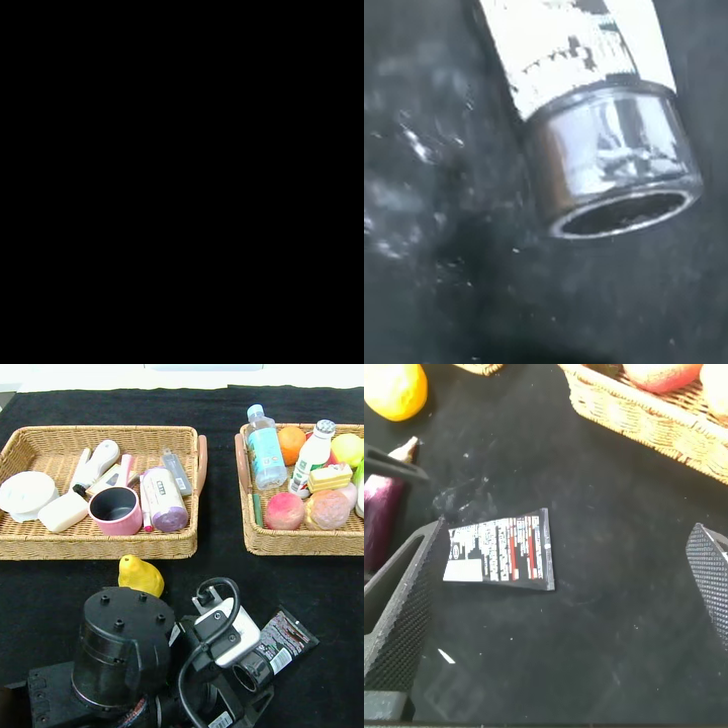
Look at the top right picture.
Estimate how far from the lens the black squeeze tube seen at (565, 18) is. Use cm. Return JSON. -> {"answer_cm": 15.0}
What's the camera depth reading for point (537, 80), in cm? Return JSON. -> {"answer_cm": 14.3}
I'd like to know which is nearer the camera: point (462, 355) or point (705, 220). Return JSON. -> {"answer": "point (462, 355)"}
How far would I have to move to get from the black squeeze tube seen at (565, 18) to point (462, 355) in a straight line, in cm? Return JSON. -> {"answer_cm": 10.8}
Guess how far point (565, 148) is from the lens. Use cm. Return JSON. -> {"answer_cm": 13.6}
